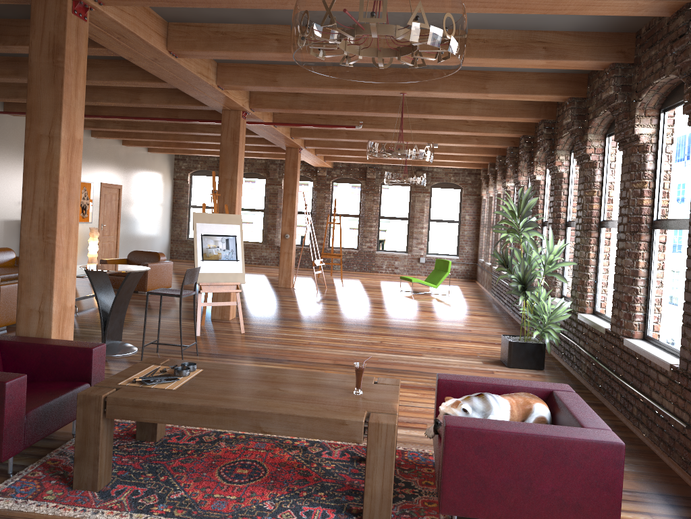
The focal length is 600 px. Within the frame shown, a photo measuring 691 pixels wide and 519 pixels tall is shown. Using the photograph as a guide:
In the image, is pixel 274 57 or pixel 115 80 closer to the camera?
pixel 274 57

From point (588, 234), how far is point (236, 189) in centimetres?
483

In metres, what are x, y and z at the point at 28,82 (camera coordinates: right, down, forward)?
(-2.33, -1.10, 4.40)

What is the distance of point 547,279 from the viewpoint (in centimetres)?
832

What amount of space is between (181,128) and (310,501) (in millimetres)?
9767

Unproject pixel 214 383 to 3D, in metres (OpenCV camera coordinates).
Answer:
(-0.79, 0.92, 3.61)

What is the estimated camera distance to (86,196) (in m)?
13.6

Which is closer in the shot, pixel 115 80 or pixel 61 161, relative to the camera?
pixel 61 161

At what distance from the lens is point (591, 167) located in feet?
22.1

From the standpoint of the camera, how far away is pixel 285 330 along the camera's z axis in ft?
27.3

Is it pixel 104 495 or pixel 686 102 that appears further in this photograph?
pixel 686 102

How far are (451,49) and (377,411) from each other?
1.92 metres

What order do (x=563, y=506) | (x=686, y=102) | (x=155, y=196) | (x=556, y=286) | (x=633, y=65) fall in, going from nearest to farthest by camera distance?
(x=563, y=506)
(x=686, y=102)
(x=633, y=65)
(x=556, y=286)
(x=155, y=196)

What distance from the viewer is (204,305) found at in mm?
7716

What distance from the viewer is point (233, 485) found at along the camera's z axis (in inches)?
136

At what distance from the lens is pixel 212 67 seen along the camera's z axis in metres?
7.09

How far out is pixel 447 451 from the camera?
296 cm

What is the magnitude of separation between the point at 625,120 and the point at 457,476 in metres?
3.83

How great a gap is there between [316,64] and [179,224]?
16.3 meters

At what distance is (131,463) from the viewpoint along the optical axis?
144 inches

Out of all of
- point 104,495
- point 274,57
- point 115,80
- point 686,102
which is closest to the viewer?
point 104,495

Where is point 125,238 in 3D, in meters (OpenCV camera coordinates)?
(-5.73, 0.18, 15.60)

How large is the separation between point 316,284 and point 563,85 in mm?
7413
